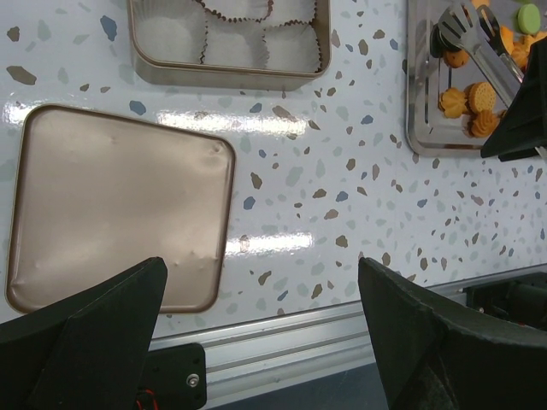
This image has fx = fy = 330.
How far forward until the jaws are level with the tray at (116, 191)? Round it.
roughly 14 centimetres
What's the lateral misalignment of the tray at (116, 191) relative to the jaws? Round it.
left 14 centimetres
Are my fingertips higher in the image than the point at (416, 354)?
yes
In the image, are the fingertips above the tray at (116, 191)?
no
